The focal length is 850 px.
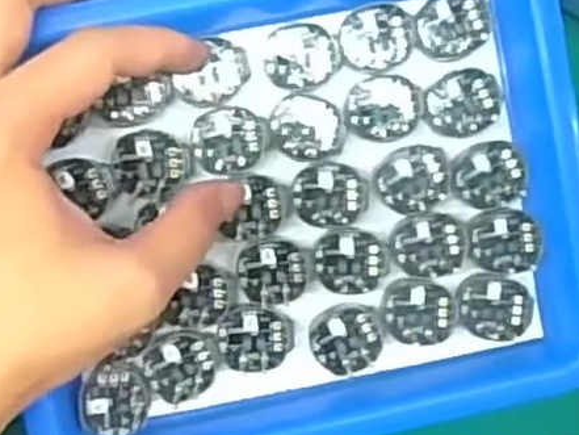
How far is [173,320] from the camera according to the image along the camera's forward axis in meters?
0.317

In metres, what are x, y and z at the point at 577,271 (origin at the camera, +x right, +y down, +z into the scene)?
(0.108, 0.020, 0.315)

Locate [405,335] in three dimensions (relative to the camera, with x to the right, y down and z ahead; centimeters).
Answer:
(4.4, 4.5, 32.2)

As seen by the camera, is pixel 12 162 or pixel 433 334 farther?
pixel 433 334

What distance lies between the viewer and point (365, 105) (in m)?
0.317

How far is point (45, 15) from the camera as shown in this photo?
11.28 inches

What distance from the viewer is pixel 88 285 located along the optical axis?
25.5 centimetres

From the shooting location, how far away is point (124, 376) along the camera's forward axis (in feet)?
1.043

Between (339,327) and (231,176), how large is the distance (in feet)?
0.230

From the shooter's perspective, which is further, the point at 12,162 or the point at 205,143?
the point at 205,143

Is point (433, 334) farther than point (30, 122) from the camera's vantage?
Yes

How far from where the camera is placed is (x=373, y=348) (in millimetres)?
323

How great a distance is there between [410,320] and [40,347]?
0.453ft

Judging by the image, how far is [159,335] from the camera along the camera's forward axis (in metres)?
0.317

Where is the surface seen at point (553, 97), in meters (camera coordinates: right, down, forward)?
(0.097, -0.044, 0.308)

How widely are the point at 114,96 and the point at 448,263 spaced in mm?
139

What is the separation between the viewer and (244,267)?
317 mm

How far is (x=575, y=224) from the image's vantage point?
313 millimetres

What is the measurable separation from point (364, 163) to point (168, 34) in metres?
0.086

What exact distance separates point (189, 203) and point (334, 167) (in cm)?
6.0

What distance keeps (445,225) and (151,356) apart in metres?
0.120
